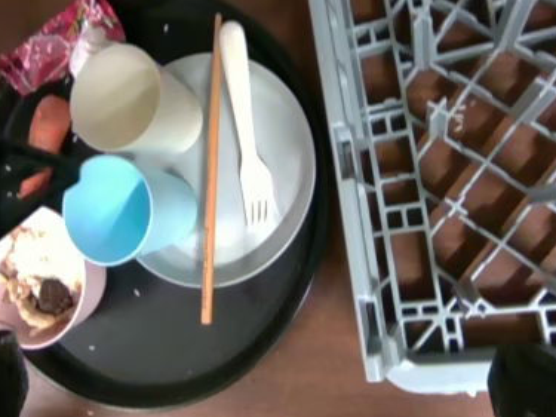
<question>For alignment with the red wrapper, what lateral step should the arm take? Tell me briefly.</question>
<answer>8.4 in to the left, more or less.</answer>
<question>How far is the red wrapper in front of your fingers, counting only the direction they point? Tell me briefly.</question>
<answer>Looks like 15.5 in.</answer>
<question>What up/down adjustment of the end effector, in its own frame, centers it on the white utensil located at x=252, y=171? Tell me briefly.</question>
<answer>Go 3.2 in down.</answer>
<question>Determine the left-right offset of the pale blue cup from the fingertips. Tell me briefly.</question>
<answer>About 3.6 in to the left, I think.</answer>
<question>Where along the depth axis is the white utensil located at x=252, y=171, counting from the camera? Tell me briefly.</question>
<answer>The depth is 15.3 in.</answer>
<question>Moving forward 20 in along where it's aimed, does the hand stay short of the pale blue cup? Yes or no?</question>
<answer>no</answer>
